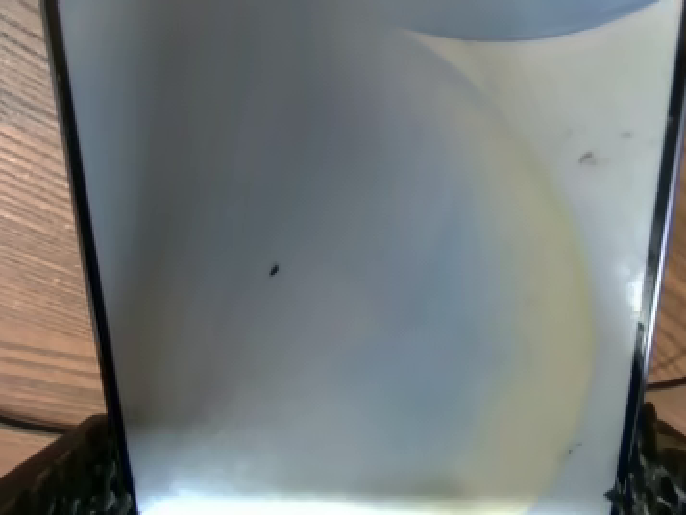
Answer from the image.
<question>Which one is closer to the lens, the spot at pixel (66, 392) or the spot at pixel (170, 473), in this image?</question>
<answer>Between the spot at pixel (170, 473) and the spot at pixel (66, 392), the nearer to the camera turns out to be the spot at pixel (170, 473).</answer>
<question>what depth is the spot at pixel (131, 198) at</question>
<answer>The camera depth at the spot at pixel (131, 198) is 7.8 centimeters.</answer>
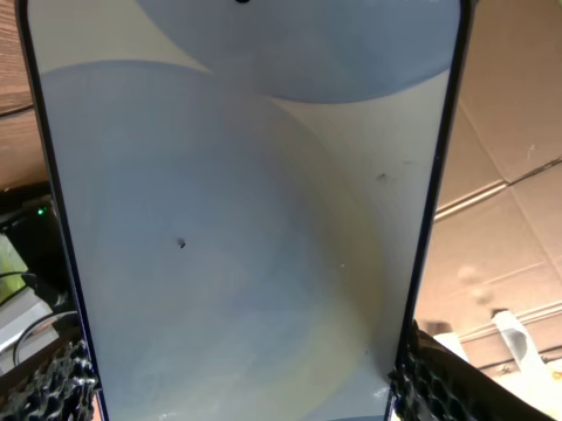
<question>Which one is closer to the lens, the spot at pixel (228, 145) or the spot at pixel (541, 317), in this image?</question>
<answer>Between the spot at pixel (541, 317) and the spot at pixel (228, 145), the nearer to the camera turns out to be the spot at pixel (228, 145).</answer>
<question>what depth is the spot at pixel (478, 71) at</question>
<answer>The camera depth at the spot at pixel (478, 71) is 78.2 centimeters.</answer>
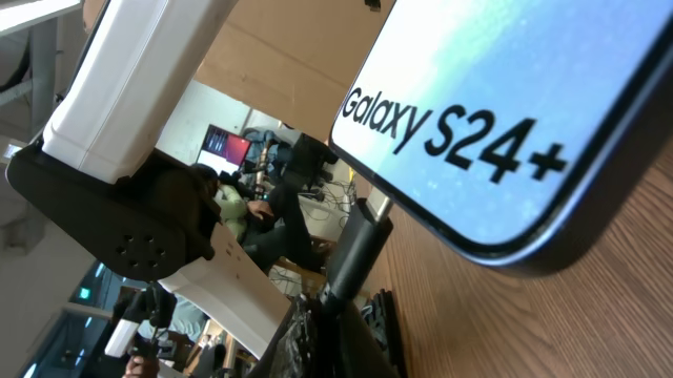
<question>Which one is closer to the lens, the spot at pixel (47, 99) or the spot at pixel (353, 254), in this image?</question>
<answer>Between the spot at pixel (353, 254) and the spot at pixel (47, 99), the nearer to the camera turns out to be the spot at pixel (353, 254).</answer>
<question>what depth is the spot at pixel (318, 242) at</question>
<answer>The camera depth at the spot at pixel (318, 242) is 227.5 centimeters.</answer>
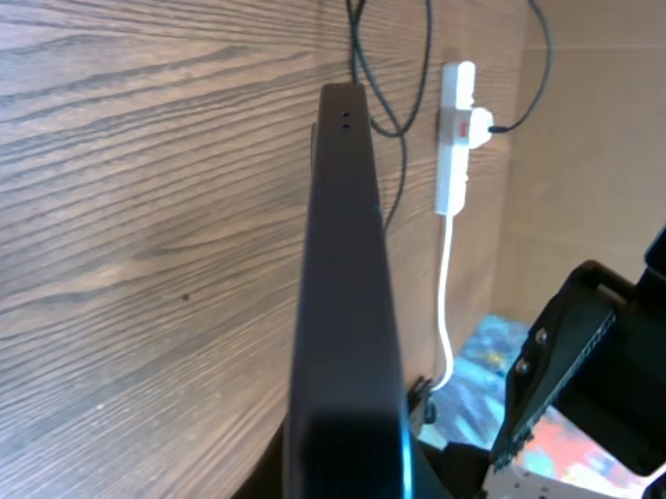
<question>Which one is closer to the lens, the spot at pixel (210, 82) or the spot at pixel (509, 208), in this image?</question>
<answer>Between the spot at pixel (509, 208) and the spot at pixel (210, 82), the nearer to the camera turns out to be the spot at pixel (210, 82).</answer>
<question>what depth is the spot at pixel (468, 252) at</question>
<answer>The camera depth at the spot at pixel (468, 252) is 83.2 centimeters.</answer>
